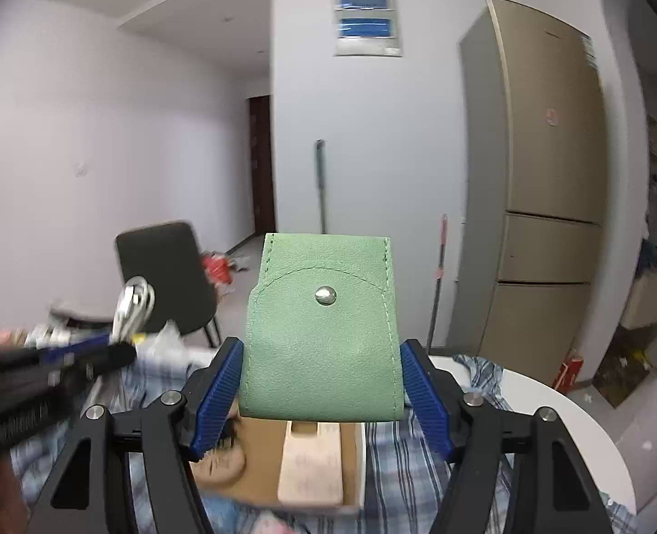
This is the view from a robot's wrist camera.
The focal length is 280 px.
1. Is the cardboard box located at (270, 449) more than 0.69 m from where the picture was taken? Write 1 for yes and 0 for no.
0
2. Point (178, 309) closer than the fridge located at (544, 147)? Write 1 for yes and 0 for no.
0
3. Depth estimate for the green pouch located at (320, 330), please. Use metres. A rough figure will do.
0.12
